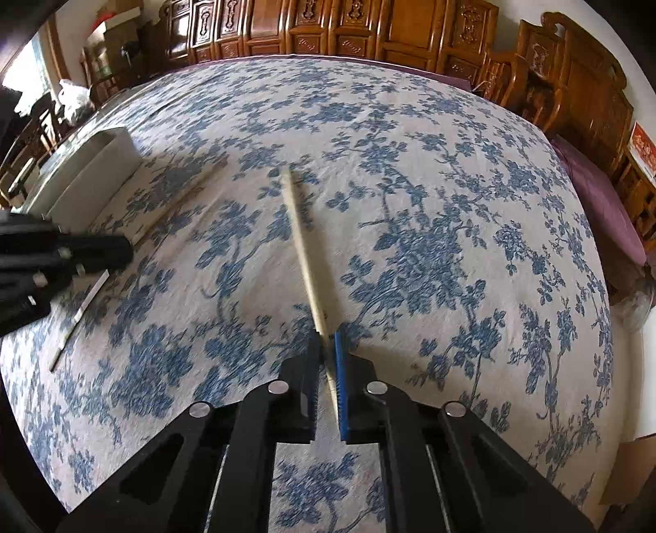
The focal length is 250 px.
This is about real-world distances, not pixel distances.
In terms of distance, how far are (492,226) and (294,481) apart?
0.218m

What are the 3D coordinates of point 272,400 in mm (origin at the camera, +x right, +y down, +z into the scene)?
(-17, 39, 71)

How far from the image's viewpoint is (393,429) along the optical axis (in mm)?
60

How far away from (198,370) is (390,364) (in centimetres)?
10.4

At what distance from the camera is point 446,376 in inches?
4.65

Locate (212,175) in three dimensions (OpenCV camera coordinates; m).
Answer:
(-0.102, -0.090, 0.196)

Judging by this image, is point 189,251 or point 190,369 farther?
point 189,251

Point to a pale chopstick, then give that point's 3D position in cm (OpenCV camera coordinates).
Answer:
[301,241], at (-1.6, -2.2, 15.7)

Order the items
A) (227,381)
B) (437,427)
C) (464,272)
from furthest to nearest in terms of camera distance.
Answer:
(464,272) → (227,381) → (437,427)

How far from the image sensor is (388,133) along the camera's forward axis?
22.8 cm

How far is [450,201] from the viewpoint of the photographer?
0.588 feet

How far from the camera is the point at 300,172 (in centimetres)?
19.3

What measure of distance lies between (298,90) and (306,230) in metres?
0.272

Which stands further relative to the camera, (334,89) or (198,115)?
(334,89)

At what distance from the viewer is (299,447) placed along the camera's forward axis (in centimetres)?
10.3

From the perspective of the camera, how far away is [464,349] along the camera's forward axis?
12.5 centimetres

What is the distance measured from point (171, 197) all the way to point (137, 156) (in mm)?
113

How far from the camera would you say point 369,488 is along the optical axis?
0.091m
